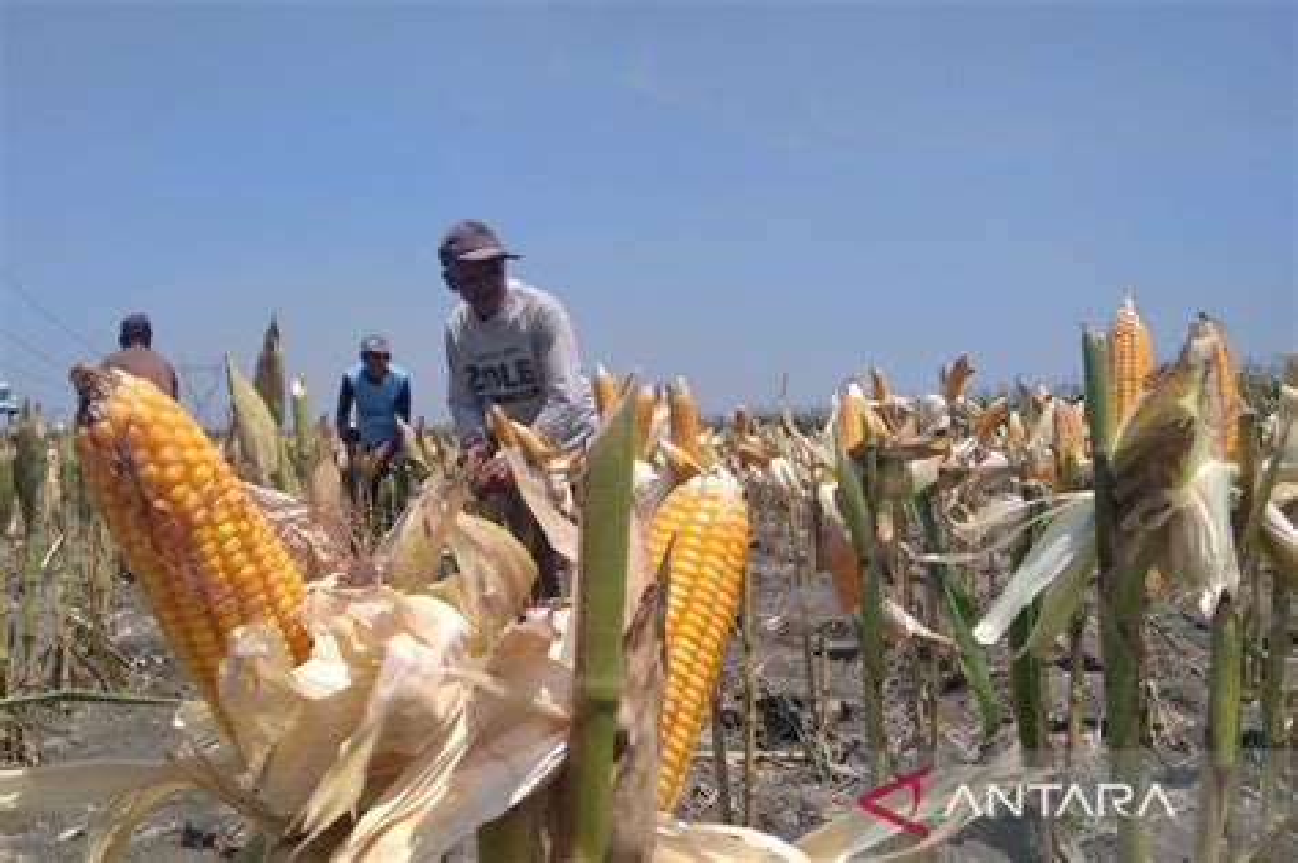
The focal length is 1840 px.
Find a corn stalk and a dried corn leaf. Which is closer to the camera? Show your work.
Corn stalk: at (866, 601), depth: about 223.8 cm
Dried corn leaf: at (1203, 538), depth: about 188.8 cm
Comparison: 188.8 < 223.8
Closer: dried corn leaf
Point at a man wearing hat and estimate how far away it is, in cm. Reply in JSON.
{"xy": [510, 371], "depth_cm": 445.5}
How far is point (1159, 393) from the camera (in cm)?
188.2
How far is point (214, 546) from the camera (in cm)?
159.8
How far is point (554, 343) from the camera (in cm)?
435.7
